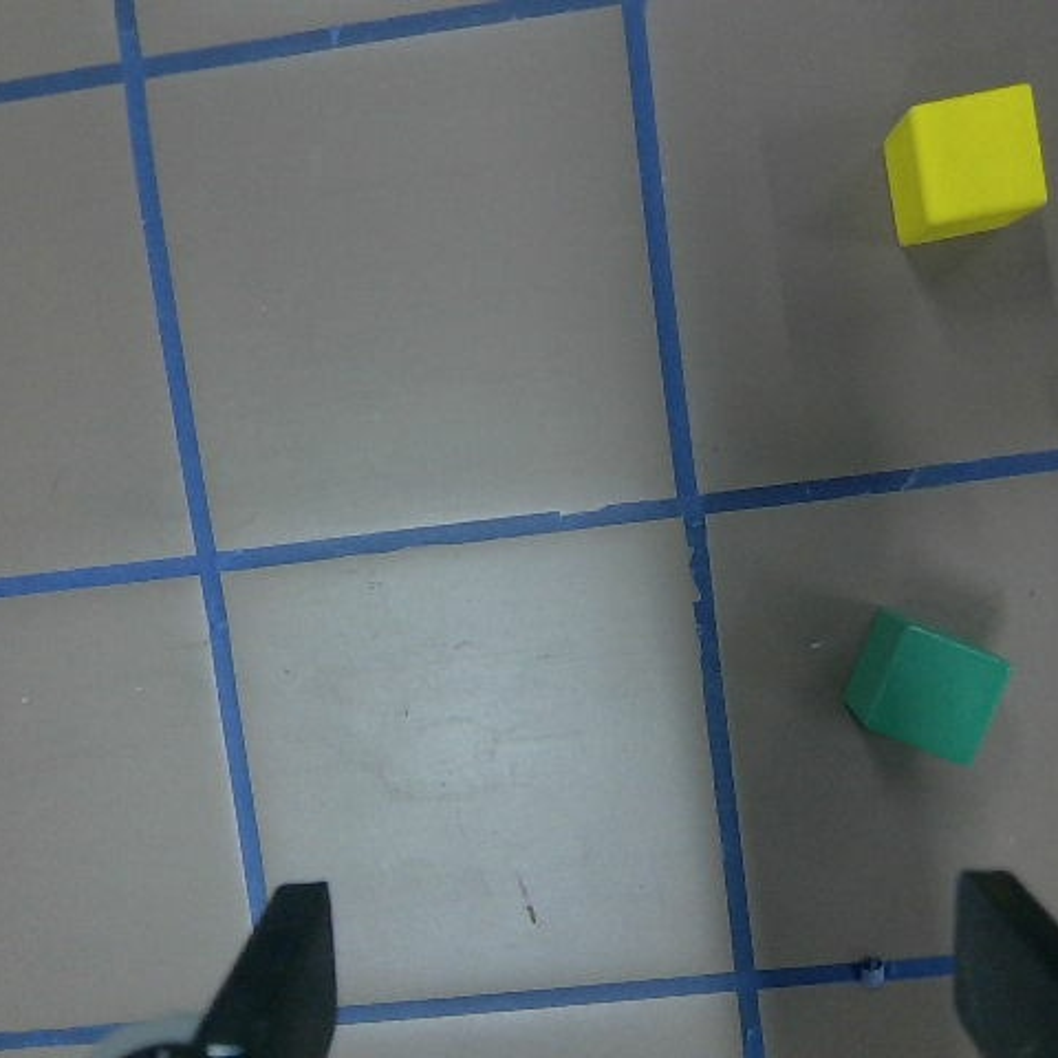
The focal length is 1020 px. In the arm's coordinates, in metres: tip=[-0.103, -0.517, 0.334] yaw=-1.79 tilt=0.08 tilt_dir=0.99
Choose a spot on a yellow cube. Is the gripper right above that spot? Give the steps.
Yellow cube: pixel (964, 166)
Going straight down, the gripper lands at: (634, 597)
Error right in the picture ≈ 0.137 m
Error up in the picture ≈ 0.185 m
Picture right, in the arm's axes = (cos(yaw), sin(yaw)) = (cos(-1.79), sin(-1.79)) = (-0.217, -0.976)
Picture up, in the arm's axes = (-sin(yaw), cos(yaw)) = (0.976, -0.217)
Move = error right · picture right + error up · picture up = 0.137 · (-0.217, -0.976) + 0.185 · (0.976, -0.217) = (0.151, -0.174) m
Target = tip + move = (-0.103, -0.517) + (0.151, -0.174) = (0.048, -0.691) m
Length of the move = √(0.151² + (-0.174)²) = 0.230 m
Lined up (within 0.02 m)? 0.230 ≥ 0.02, so no
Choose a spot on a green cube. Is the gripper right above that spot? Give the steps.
Green cube: pixel (926, 688)
Going straight down, the gripper lands at: (634, 597)
Error right in the picture ≈ 0.127 m
Error up in the picture ≈ -0.035 m
Picture right, in the arm's axes = (cos(yaw), sin(yaw)) = (cos(-1.79), sin(-1.79)) = (-0.217, -0.976)
Picture up, in the arm's axes = (-sin(yaw), cos(yaw)) = (0.976, -0.217)
Move = error right · picture right + error up · picture up = 0.127 · (-0.217, -0.976) + (-0.035) · (0.976, -0.217) = (-0.062, -0.116) m
Target = tip + move = (-0.103, -0.517) + (-0.062, -0.116) = (-0.165, -0.633) m
Length of the move = √((-0.062)² + (-0.116)²) = 0.132 m
Lined up (within 0.02 m)? 0.132 ≥ 0.02, so no
